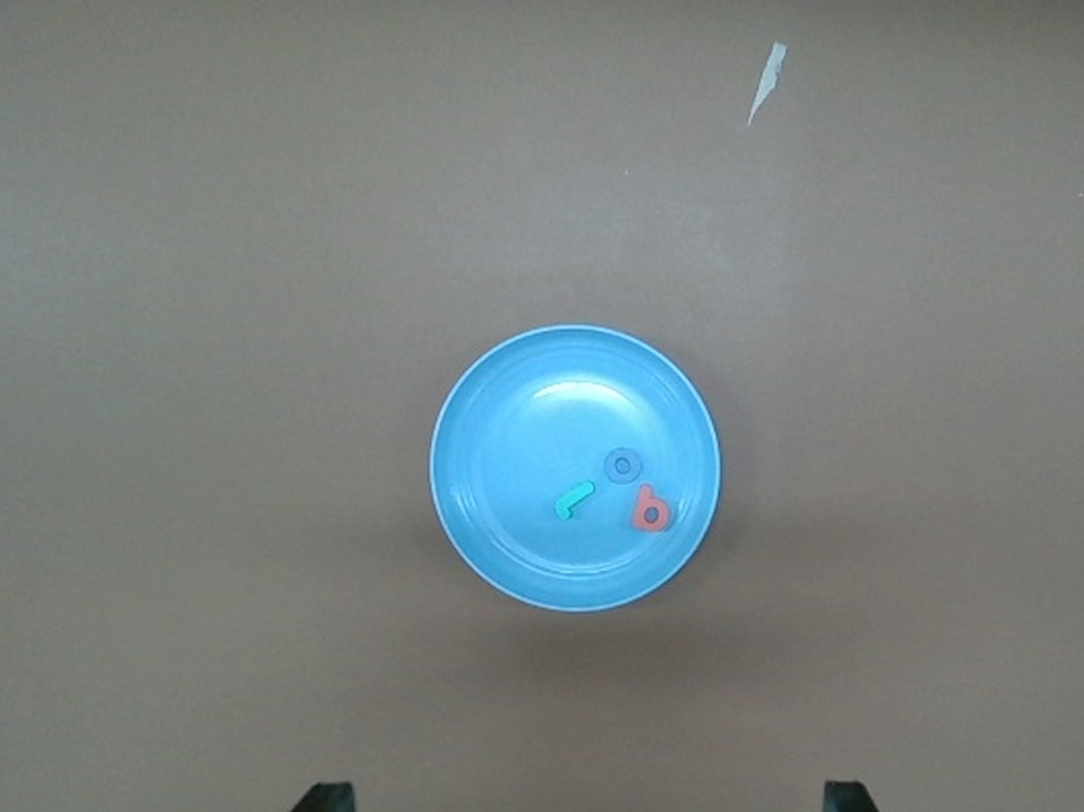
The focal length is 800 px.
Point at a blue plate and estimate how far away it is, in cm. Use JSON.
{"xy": [575, 440], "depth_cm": 55.6}
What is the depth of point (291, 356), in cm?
55.1
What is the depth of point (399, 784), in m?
0.60
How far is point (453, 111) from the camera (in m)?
0.53
